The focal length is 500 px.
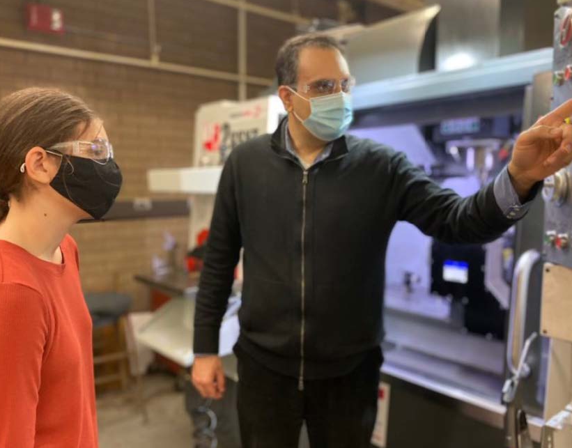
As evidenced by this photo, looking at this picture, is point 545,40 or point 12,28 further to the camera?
point 12,28

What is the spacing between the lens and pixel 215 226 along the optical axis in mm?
1501

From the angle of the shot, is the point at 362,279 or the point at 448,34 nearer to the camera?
the point at 362,279

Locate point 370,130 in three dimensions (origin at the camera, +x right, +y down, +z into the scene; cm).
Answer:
(44, -48, 257)

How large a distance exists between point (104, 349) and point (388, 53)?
2.56 meters

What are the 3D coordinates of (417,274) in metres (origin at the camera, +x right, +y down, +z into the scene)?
(0.78, 0.30, 2.95)

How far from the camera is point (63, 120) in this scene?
90cm

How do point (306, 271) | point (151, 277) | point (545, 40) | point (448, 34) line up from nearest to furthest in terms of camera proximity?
point (306, 271) → point (545, 40) → point (448, 34) → point (151, 277)

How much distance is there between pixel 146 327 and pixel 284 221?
4.91ft

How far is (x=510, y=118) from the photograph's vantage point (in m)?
2.20

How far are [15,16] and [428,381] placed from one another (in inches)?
126

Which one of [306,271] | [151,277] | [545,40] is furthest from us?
[151,277]

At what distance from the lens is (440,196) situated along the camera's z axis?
1253mm

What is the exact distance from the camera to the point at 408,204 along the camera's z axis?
1.32 m

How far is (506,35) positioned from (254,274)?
4.23 feet

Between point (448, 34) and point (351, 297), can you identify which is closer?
point (351, 297)

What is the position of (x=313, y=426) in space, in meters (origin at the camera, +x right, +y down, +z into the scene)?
(0.08, 0.56, 1.37)

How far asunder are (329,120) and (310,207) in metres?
0.24

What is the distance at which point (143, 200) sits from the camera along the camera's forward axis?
3789 mm

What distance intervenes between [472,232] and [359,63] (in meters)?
1.50

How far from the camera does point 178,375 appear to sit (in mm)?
3605

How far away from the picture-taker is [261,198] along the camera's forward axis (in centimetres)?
138

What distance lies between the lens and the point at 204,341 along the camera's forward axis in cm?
150
